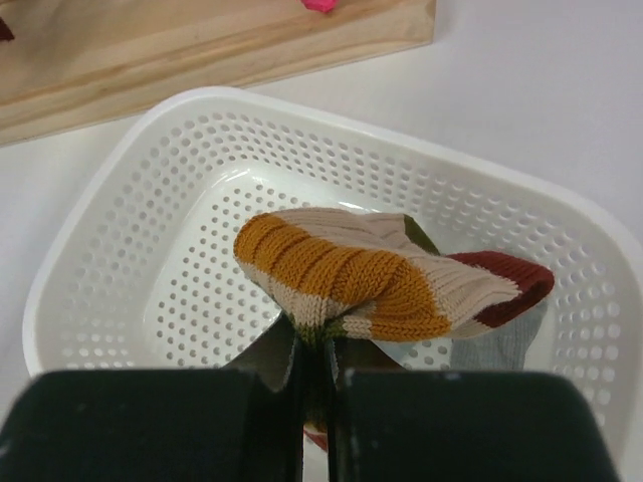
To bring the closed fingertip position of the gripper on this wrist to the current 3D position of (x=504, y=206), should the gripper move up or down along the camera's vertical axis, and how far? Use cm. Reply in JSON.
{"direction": "up", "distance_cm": 4.3}

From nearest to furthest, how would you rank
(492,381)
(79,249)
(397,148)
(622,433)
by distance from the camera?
(492,381) < (622,433) < (397,148) < (79,249)

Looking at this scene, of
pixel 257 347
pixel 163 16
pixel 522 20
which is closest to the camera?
pixel 257 347

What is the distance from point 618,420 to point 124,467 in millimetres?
230

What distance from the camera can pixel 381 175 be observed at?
279 mm

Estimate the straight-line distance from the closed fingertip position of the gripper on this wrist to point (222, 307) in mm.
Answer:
190

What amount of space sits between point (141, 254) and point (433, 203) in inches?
9.36

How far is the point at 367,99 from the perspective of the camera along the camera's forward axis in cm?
36.0

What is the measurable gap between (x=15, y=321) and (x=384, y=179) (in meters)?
0.359

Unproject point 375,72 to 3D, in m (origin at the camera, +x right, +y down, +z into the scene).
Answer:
(0.052, -0.159, 0.367)

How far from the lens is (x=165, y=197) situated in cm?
32.8

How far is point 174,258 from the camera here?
0.342 m

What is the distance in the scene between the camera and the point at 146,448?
0.099 ft

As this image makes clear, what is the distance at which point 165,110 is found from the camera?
28.9 centimetres

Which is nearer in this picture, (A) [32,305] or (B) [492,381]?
(B) [492,381]

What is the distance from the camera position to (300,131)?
0.277 metres

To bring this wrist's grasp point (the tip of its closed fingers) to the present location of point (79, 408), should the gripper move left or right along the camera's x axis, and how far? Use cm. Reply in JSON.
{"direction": "left", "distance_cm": 1.8}

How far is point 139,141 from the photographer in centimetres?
29.0

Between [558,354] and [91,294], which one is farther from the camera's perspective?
[91,294]

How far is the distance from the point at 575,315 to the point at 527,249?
0.050m

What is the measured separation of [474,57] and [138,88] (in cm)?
31.7

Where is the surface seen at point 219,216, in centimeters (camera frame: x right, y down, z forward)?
(-8.8, -2.2, 34.6)

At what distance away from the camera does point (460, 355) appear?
0.265 meters

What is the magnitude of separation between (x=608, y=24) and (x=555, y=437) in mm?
433

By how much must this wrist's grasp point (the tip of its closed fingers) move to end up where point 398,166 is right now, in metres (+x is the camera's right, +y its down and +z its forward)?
(0.054, -0.071, 0.112)

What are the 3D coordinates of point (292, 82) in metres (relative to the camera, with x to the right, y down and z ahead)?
(-0.026, -0.155, 0.382)

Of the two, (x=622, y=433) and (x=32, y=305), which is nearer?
(x=622, y=433)
